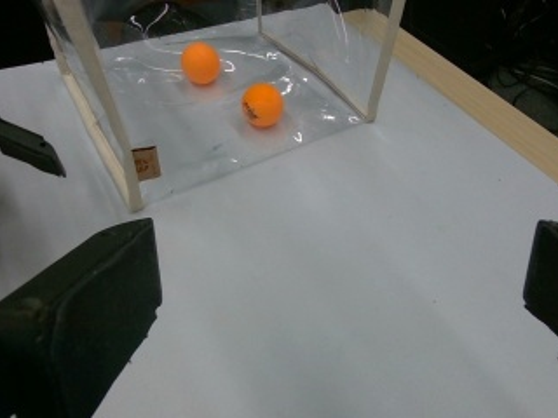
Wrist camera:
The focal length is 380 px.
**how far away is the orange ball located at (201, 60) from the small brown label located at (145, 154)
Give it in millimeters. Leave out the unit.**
166

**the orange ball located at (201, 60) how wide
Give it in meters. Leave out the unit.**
0.037

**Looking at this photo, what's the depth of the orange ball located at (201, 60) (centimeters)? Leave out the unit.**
38.9

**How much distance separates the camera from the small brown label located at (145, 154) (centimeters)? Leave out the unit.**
26.8

